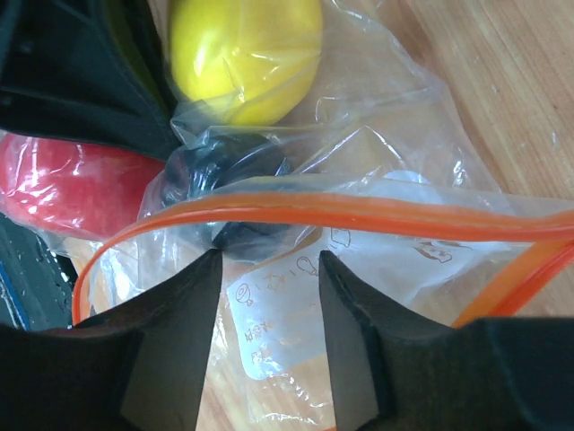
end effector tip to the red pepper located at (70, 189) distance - 0.102 m
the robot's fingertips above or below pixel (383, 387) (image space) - above
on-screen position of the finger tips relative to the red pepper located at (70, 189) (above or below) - below
